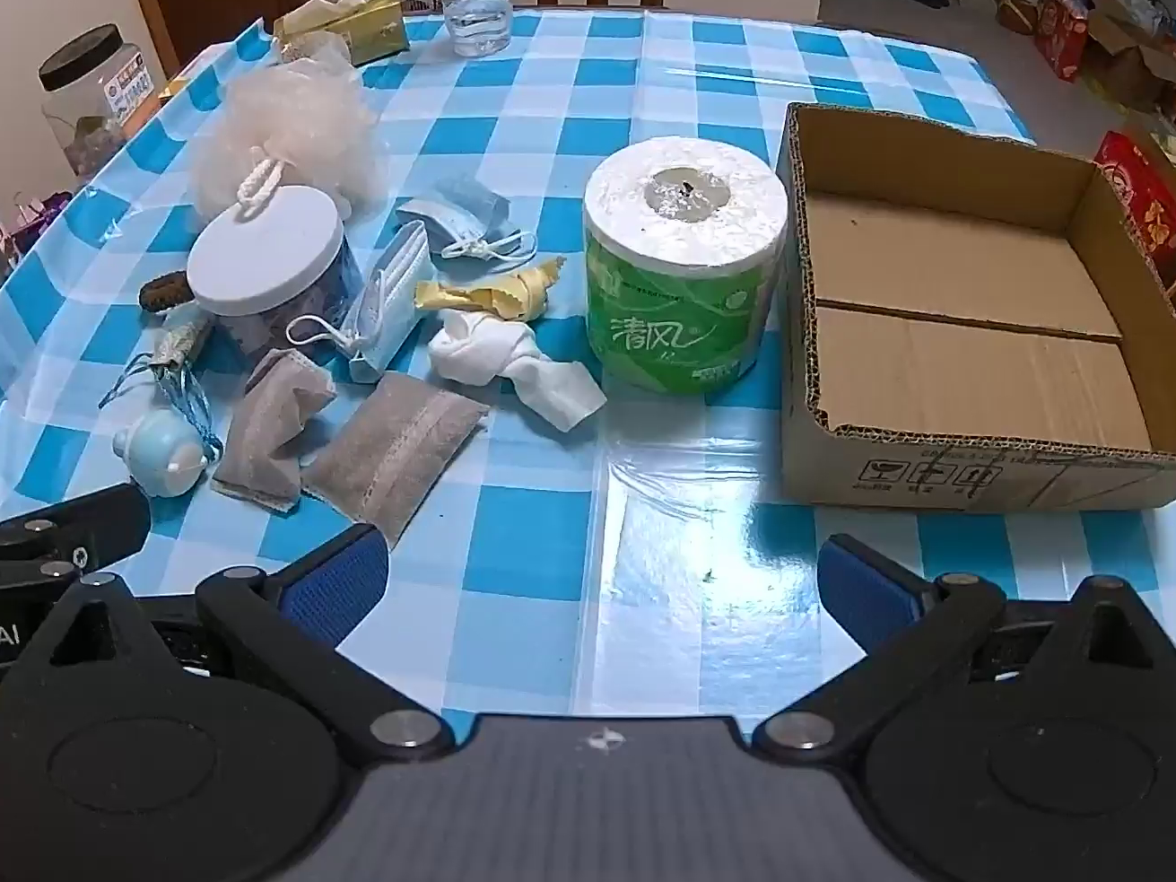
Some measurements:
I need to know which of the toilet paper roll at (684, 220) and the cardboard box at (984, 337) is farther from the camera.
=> The cardboard box, I'd say.
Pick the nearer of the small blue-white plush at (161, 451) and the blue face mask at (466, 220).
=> The small blue-white plush.
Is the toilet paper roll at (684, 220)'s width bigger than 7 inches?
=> No
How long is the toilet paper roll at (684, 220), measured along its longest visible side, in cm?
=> 13.5 centimetres.
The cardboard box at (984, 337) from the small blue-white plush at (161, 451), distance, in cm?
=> It's about 47.9 centimetres.
